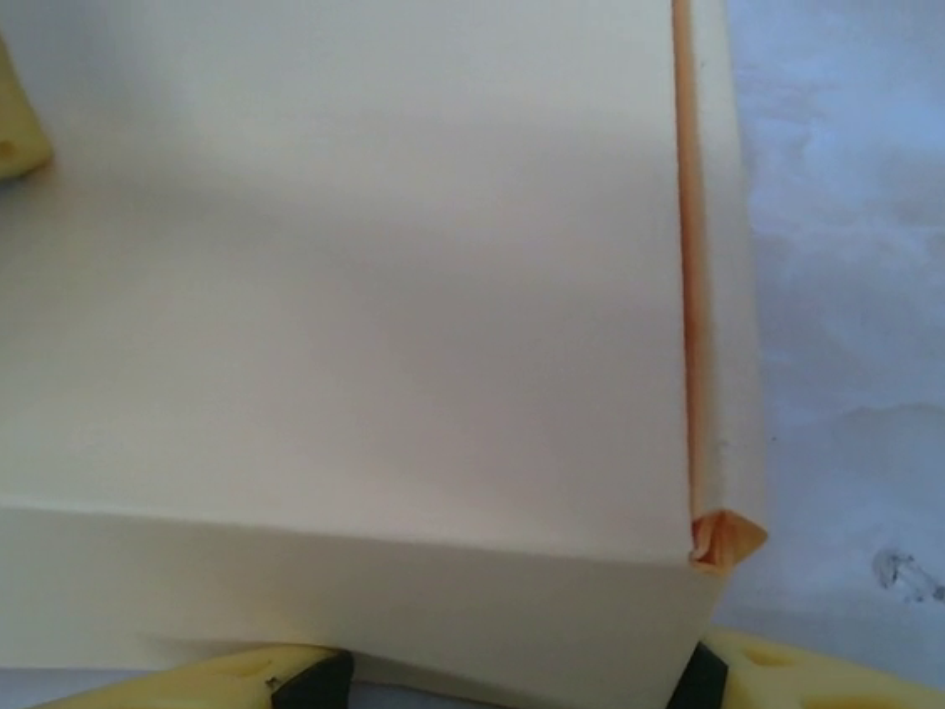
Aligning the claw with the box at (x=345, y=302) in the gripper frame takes 2 cm to the left and 5 cm up.
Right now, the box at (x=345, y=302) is 5 cm from the gripper tips.
